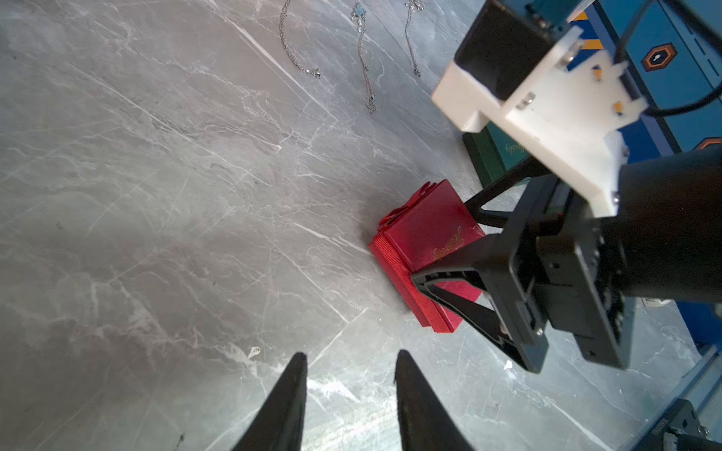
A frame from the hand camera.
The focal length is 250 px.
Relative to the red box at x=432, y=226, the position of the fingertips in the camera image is lower.
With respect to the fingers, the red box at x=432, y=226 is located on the right.
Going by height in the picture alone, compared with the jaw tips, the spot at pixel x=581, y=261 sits higher.
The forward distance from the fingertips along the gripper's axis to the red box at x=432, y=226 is 11.5 centimeters.
